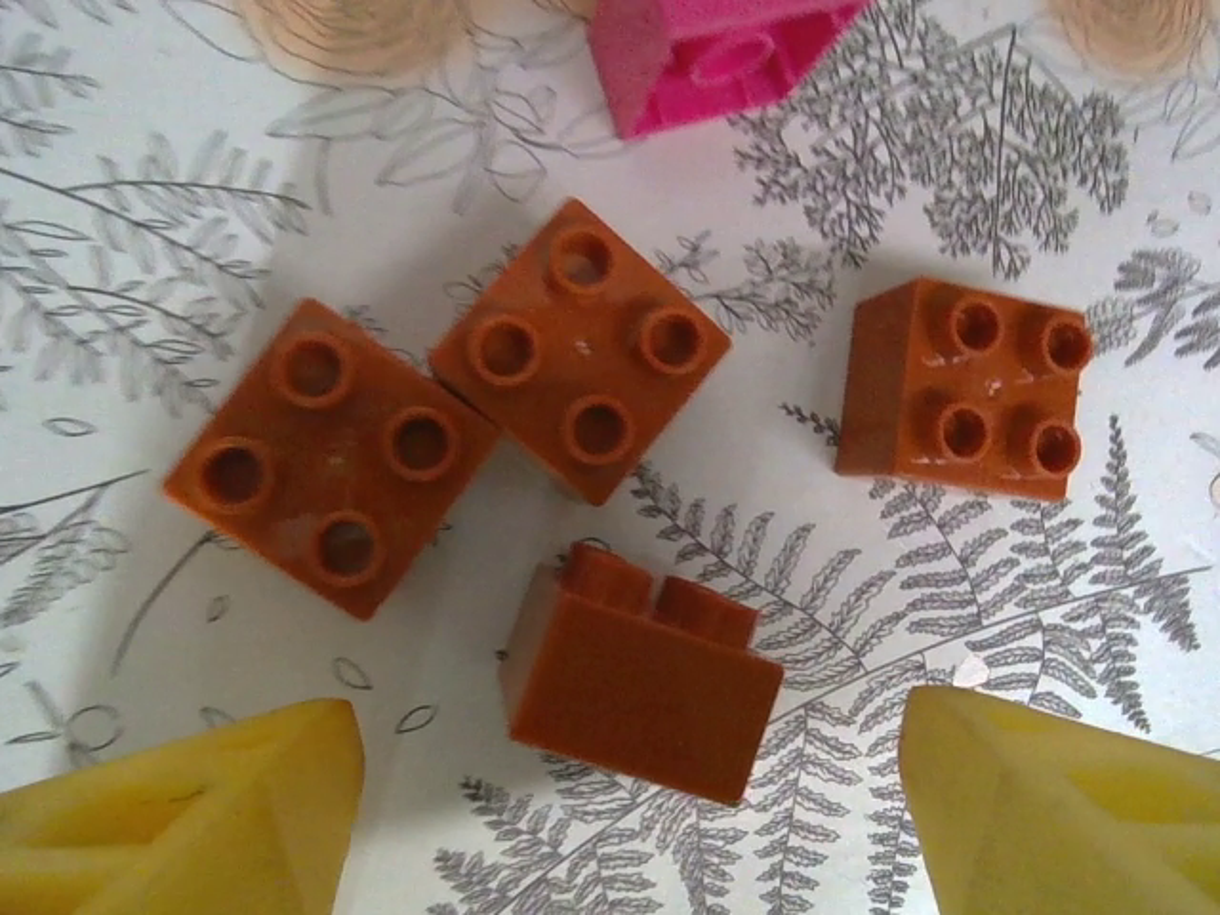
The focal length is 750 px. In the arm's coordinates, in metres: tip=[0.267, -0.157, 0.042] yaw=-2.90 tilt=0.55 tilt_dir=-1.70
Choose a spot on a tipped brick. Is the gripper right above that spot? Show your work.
Tipped brick: at (645, 683)
Going straight down, the gripper lands at: (629, 729)
Error right in the picture ≈ 0.001 m
Error up in the picture ≈ 0.006 m
Picture right, in the arm's axes = (cos(yaw), sin(yaw)) = (cos(-2.90), sin(-2.90)) = (-0.971, -0.239)
Picture up, in the arm's axes = (-sin(yaw), cos(yaw)) = (0.239, -0.971)
Move = error right · picture right + error up · picture up = 0.001 · (-0.971, -0.239) + 0.006 · (0.239, -0.971) = (0.000, -0.006) m
Goal = tip + move = (0.267, -0.157) + (0.000, -0.006) = (0.267, -0.163) m
Length of the move = √(0.000² + (-0.006)²) = 0.006 m
Lined up (within 0.02 m)? 0.006 < 0.02, so yes
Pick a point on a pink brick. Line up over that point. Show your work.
Pink brick: at (717, 48)
Going straight down, the gripper lands at: (629, 729)
Error right in the picture ≈ 0.014 m
Error up in the picture ≈ 0.093 m
Picture right, in the arm's axes = (cos(yaw), sin(yaw)) = (cos(-2.90), sin(-2.90)) = (-0.971, -0.239)
Picture up, in the arm's axes = (-sin(yaw), cos(yaw)) = (0.239, -0.971)
Move = error right · picture right + error up · picture up = 0.014 · (-0.971, -0.239) + 0.093 · (0.239, -0.971) = (0.009, -0.094) m
Goal = tip + move = (0.267, -0.157) + (0.009, -0.094) = (0.276, -0.251) m
Length of the move = √(0.009² + (-0.094)²) = 0.094 m
Lined up before the move (within 0.02 m)? 0.094 ≥ 0.02, so no
